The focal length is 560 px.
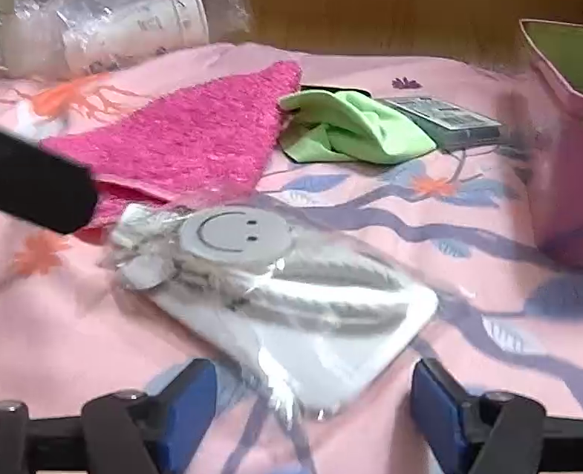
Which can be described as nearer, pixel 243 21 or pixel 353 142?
pixel 353 142

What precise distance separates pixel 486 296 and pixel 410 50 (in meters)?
0.368

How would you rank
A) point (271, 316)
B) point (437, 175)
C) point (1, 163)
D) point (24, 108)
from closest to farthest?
point (1, 163) → point (271, 316) → point (437, 175) → point (24, 108)

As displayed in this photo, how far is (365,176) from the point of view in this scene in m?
0.275

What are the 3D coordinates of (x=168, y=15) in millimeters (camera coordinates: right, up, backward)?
(-128, 227, -529)

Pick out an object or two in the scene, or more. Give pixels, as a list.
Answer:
- packet [301, 295]

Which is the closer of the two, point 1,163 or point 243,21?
point 1,163

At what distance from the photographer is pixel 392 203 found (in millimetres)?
247

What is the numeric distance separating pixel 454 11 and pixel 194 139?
0.983ft

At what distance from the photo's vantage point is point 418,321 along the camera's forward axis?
6.53 inches

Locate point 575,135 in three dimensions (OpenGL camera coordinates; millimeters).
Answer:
(103, 38, -180)

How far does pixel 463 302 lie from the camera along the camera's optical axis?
0.609ft

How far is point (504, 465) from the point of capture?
7.6 cm

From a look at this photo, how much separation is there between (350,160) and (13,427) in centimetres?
23.4

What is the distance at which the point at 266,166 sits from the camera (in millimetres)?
286

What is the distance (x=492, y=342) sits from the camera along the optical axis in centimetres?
16.8

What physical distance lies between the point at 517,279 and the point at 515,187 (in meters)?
0.077

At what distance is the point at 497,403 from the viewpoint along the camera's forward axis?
0.100 m
